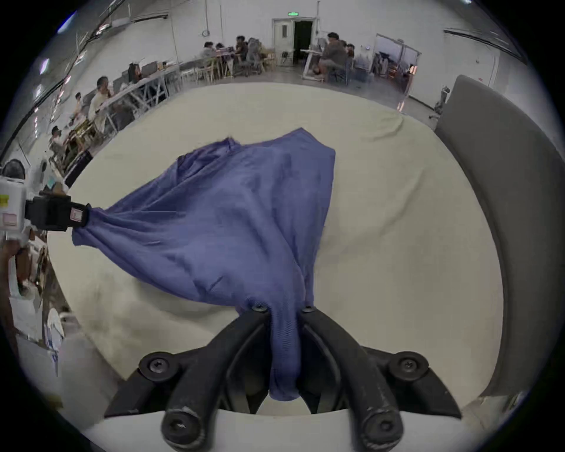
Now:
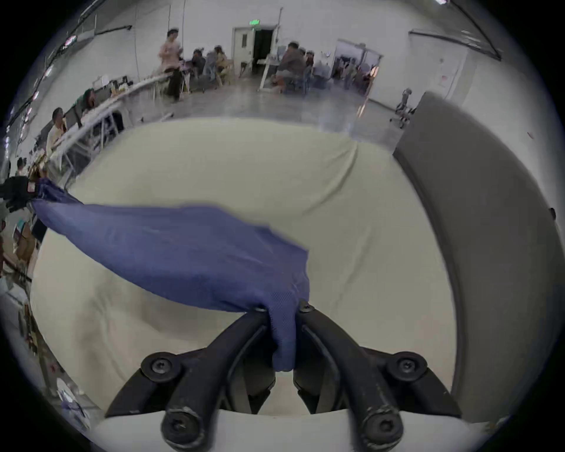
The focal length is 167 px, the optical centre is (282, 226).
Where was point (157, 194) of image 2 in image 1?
[233, 114]
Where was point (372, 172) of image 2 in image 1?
[417, 133]
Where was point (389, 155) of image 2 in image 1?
[430, 130]
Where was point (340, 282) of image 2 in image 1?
[407, 184]
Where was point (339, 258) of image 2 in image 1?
[403, 169]
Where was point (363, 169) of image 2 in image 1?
[410, 129]
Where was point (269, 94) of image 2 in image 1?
[312, 81]
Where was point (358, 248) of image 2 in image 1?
[416, 169]
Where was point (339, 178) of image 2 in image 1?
[392, 128]
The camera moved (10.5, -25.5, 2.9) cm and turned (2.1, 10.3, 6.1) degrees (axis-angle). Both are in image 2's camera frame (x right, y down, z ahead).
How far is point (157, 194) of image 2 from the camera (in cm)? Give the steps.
Same point in image 1: (233, 114)
Lens distortion: too large to triangulate
Depth by eye ≈ 44.2 cm
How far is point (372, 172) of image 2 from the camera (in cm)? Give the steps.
Same point in image 1: (417, 133)
Lens distortion: too large to triangulate
Depth by eye ≈ 64.9 cm
